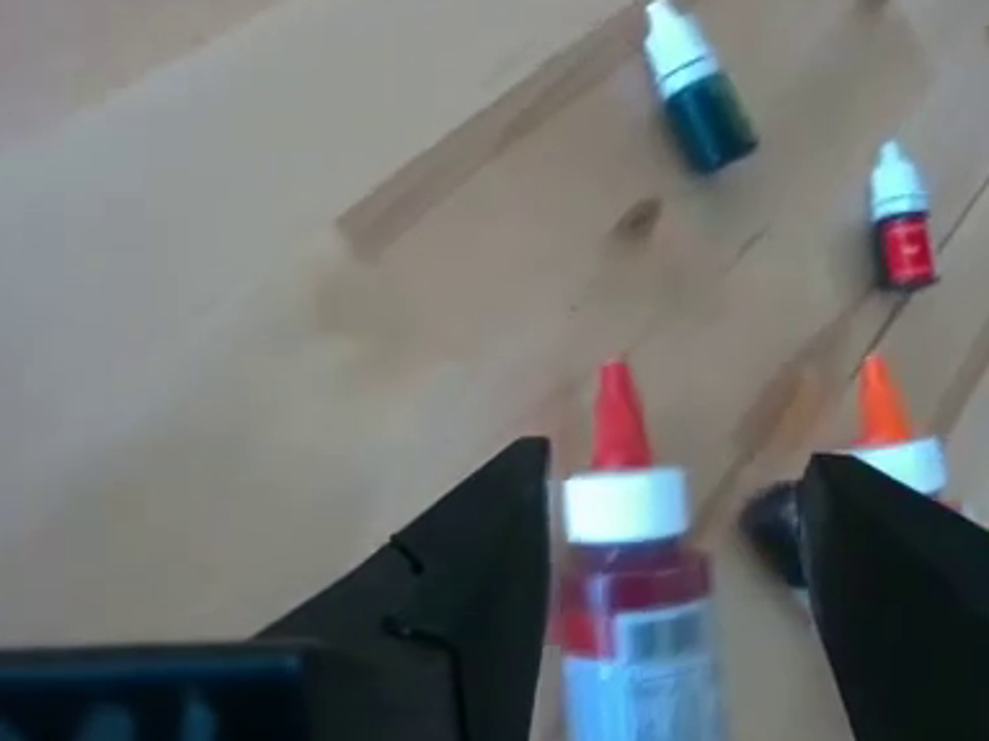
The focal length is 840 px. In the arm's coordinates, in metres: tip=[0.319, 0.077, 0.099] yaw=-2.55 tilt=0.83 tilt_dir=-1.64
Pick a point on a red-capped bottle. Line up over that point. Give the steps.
Red-capped bottle: pixel (615, 558)
Where the gripper would land: (440, 517)
Gap right in the image ≈ 0.028 m
Gap up in the image ≈ -0.008 m
Image right, in the arm's axes = (cos(yaw), sin(yaw)) = (cos(-2.55), sin(-2.55)) = (-0.830, -0.558)
Image up, in the arm's axes = (-sin(yaw), cos(yaw)) = (0.558, -0.830)
Move = gap right · image right + gap up · image up = 0.028 · (-0.830, -0.558) + (-0.008) · (0.558, -0.830) = (-0.028, -0.009) m
New position = tip + move = (0.319, 0.077) + (-0.028, -0.009) = (0.291, 0.068) m
Distance to move = √((-0.028)² + (-0.009)²) = 0.029 m
Lined up already (within 0.02 m)? 0.029 ≥ 0.02, so no
